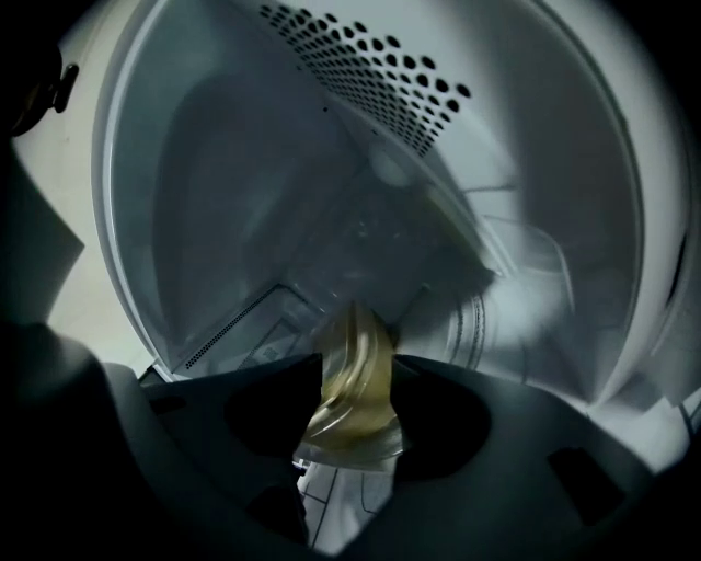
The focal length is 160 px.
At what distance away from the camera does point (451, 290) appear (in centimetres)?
15.3

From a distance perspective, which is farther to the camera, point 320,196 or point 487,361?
point 320,196

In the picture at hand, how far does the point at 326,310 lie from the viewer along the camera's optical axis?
0.356 metres

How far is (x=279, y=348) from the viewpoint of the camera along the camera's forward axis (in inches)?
10.67

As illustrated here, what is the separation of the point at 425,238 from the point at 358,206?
117 mm

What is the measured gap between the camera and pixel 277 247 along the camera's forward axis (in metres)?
0.242

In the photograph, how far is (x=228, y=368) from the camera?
0.183 meters

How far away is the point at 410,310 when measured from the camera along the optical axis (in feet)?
0.648

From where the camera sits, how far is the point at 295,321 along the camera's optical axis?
12.97 inches

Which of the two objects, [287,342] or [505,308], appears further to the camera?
[287,342]

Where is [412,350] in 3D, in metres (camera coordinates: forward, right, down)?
(0.139, 0.053, 0.067)

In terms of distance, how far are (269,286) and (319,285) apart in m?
0.100

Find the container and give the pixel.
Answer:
(355,384)

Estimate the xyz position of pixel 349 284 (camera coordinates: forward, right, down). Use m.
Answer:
(0.319, -0.008, 0.015)

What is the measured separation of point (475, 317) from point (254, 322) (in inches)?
12.24

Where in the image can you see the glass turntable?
(482,317)

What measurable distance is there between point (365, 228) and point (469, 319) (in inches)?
8.14

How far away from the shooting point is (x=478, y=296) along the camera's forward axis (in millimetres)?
122

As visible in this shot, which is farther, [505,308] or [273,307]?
[273,307]
